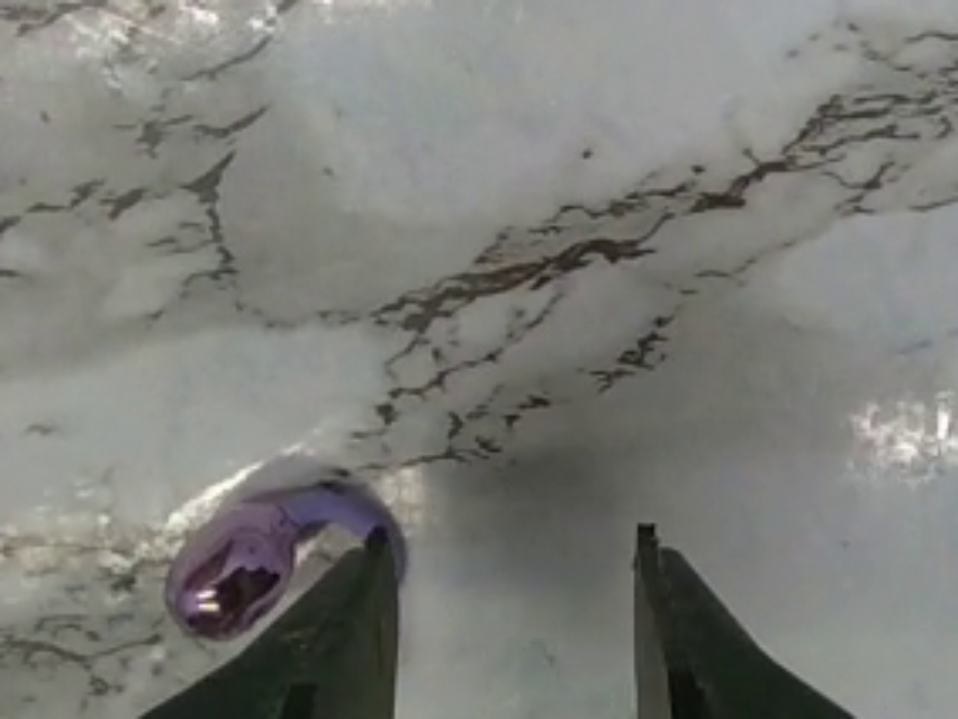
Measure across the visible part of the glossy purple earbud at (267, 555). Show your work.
Real span ≈ 2.9 cm
Edges: (165, 593), (384, 514)
Apparent span = √((384 − 165)² + (593 − 514)²) = 233 px
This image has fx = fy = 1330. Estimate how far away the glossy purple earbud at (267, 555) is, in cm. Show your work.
Depth = focal length × real span / apparent span = 1330 × 2.9 / 233 = 16.6 cm
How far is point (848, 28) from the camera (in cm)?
14.8
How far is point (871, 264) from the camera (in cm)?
15.6
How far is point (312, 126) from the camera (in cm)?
15.7
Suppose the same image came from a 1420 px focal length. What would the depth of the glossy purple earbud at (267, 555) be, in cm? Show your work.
Depth = focal length × real span / apparent span = 1420 × 2.9 / 233 = 17.7 cm
